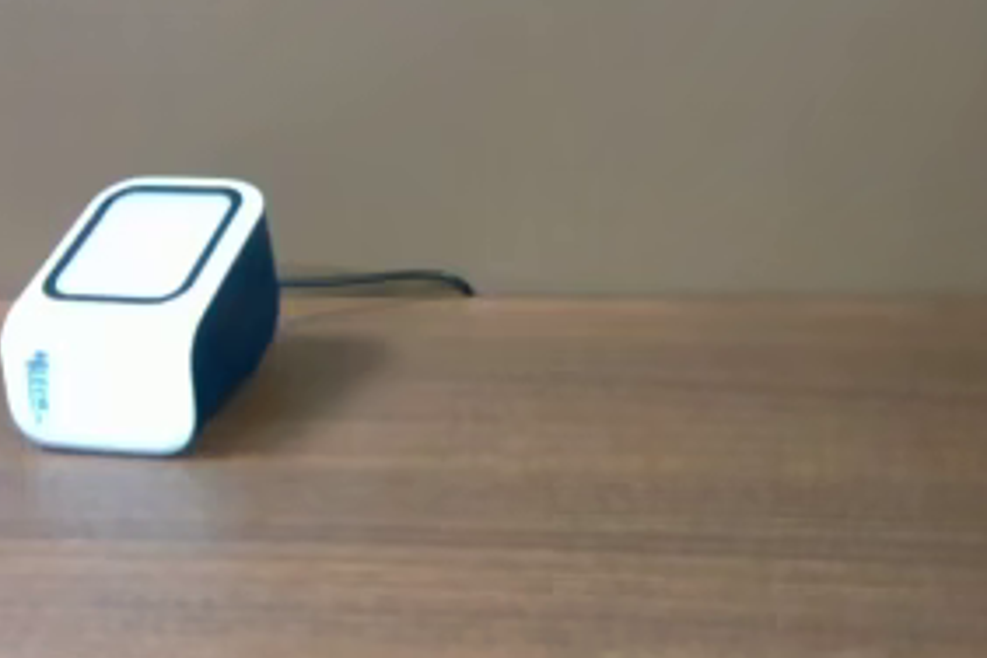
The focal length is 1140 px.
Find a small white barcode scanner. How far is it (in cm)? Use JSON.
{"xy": [141, 327], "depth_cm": 47.8}
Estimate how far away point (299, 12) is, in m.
0.583
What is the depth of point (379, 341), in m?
0.591
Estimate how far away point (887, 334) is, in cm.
59.0
